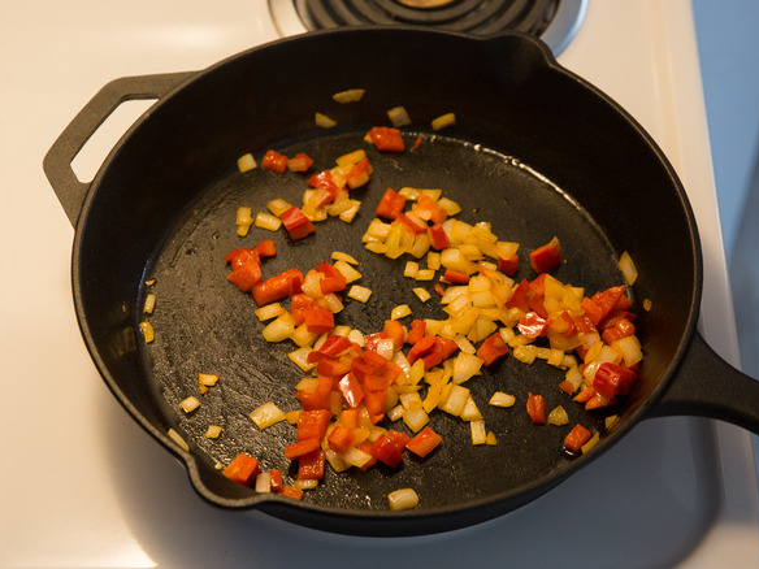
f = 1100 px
Prompt: What's the depth of the handle hole at x=107, y=138 in this frame?
[A] 52.7 cm
[B] 98.5 cm
Response: A

